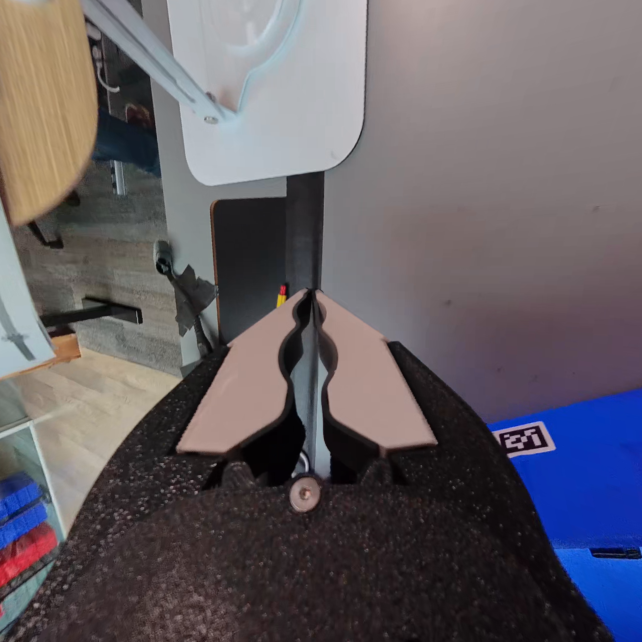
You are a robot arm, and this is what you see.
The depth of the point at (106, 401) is 1909 mm.
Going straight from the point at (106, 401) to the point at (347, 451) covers 2450 mm.
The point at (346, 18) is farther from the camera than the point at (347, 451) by 98 mm.
